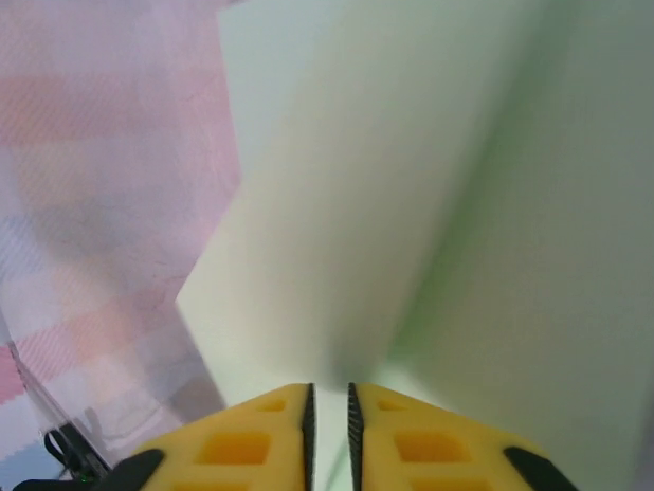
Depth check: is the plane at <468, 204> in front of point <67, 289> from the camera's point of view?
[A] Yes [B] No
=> A
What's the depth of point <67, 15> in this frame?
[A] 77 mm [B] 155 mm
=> B
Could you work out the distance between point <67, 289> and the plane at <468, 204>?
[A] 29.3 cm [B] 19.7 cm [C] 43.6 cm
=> A
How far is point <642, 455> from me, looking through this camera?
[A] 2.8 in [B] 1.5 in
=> A
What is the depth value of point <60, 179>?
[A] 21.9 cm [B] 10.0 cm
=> A
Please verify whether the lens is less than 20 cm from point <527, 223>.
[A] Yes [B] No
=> A
